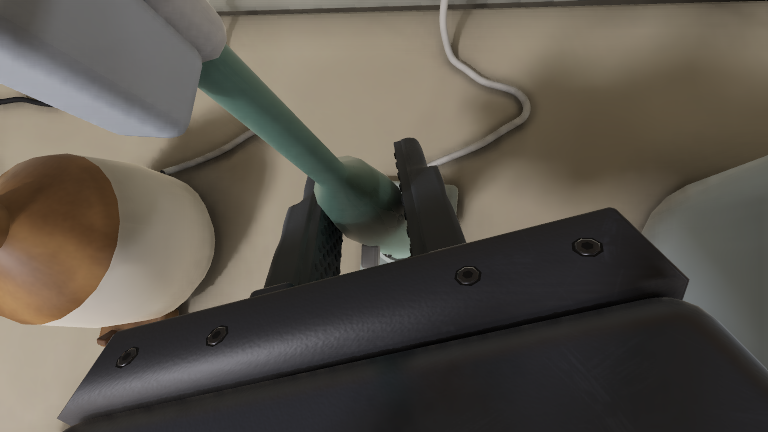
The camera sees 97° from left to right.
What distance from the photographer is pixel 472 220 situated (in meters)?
0.267

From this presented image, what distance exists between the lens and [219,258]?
0.986 ft

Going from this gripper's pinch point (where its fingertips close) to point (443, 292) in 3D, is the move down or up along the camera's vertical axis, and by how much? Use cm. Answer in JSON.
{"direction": "down", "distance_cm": 3.4}

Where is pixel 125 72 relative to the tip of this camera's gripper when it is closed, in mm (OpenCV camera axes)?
(-13, 9, -128)

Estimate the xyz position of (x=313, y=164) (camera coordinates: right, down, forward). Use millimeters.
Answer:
(-14, -10, 69)

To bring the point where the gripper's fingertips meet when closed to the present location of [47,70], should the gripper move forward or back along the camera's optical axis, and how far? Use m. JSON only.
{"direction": "back", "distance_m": 0.132}

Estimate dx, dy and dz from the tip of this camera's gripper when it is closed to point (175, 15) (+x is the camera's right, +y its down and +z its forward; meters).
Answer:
(-0.011, 0.003, -0.124)

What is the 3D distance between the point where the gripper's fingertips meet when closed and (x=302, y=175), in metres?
0.159

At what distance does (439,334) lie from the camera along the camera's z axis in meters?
0.054

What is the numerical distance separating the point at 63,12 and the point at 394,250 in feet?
0.478

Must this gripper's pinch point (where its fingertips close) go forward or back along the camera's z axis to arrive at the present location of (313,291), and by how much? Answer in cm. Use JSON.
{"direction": "back", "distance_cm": 8.4}

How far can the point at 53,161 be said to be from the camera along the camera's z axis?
214 millimetres

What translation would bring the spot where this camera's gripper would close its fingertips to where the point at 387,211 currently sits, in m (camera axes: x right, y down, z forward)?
(0.008, 0.019, -0.045)

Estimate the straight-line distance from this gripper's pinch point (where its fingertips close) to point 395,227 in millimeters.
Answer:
42

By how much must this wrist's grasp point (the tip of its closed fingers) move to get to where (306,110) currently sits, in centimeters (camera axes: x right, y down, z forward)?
(-6.3, -7.5, 15.5)

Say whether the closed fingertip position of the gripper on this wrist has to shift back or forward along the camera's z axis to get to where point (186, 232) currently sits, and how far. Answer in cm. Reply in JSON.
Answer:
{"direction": "forward", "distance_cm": 10.0}

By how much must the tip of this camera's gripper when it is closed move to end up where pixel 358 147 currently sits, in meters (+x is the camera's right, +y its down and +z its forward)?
(-0.015, -0.038, 0.140)

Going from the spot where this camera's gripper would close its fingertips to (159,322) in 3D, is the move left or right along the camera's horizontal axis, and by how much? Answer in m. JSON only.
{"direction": "left", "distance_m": 0.043}
